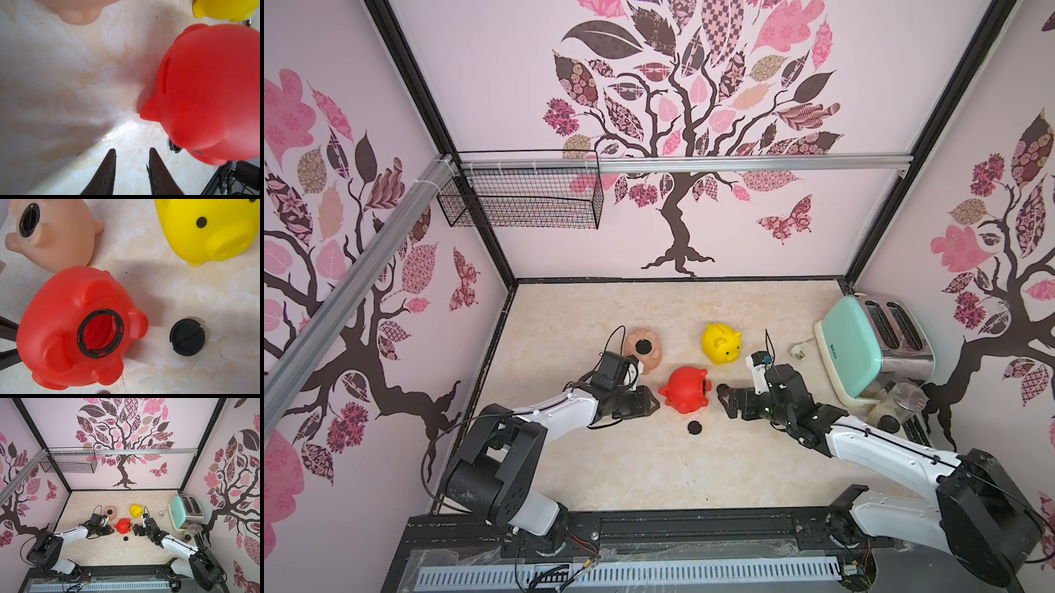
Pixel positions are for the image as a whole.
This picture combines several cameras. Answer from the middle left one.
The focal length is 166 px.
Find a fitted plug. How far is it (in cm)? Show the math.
Pixel: (29, 219)
Edge pixels: (21, 235), (37, 204)
Apparent size = √((37 - 21)² + (235 - 204)²) = 35 px
Real size ≈ 4.3 cm
Distance from the camera = focal length × real size / apparent size = 166 × 4.3 / 35 = 20.4 cm
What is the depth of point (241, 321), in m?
0.17
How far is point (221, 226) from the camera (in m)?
0.13
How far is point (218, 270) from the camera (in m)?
0.19
